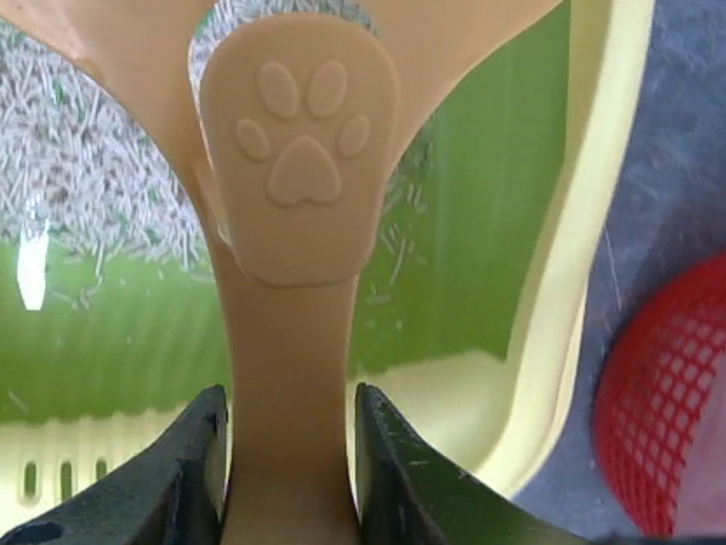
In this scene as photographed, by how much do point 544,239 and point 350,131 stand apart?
0.143 m

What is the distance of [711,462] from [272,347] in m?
0.214

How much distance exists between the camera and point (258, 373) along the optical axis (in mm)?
104

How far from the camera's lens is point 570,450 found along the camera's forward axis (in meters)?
0.383

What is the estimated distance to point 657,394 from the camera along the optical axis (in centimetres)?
32.3

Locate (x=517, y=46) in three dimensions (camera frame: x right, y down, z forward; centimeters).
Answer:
(5.8, -8.5, 26.9)

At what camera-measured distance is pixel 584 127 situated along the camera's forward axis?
0.193 m

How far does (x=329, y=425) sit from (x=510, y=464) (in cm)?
15.9

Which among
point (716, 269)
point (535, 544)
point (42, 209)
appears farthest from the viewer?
point (716, 269)

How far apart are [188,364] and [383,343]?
3.71 inches

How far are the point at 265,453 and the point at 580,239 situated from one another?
0.452 ft

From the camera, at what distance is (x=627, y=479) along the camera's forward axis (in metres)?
0.348

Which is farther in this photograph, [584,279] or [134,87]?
[584,279]

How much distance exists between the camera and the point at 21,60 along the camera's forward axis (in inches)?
10.22

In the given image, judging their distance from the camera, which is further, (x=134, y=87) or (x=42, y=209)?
(x=42, y=209)

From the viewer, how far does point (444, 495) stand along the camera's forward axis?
0.298 ft

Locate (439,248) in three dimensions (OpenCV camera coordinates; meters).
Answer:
(0.035, -0.011, 0.327)

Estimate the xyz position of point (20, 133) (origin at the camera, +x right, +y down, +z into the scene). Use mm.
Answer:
(-137, -56, 264)

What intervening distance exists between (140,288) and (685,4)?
0.919 ft

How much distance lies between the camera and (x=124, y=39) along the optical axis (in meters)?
0.085

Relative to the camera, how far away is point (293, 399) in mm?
106

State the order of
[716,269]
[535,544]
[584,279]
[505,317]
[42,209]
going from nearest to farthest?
[535,544]
[584,279]
[505,317]
[42,209]
[716,269]

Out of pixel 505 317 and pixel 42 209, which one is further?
pixel 42 209
